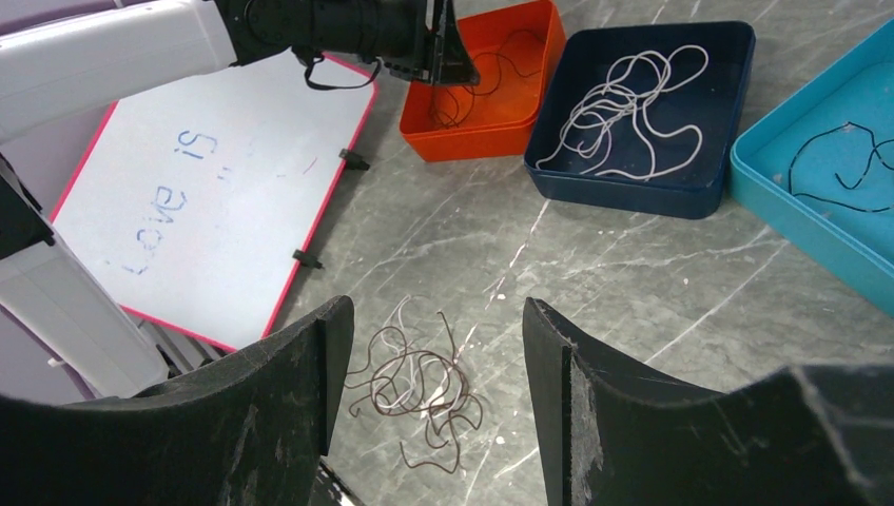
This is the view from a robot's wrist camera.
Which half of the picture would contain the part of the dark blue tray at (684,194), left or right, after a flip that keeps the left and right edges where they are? Right.
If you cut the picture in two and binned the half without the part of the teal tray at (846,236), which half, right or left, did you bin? Left.
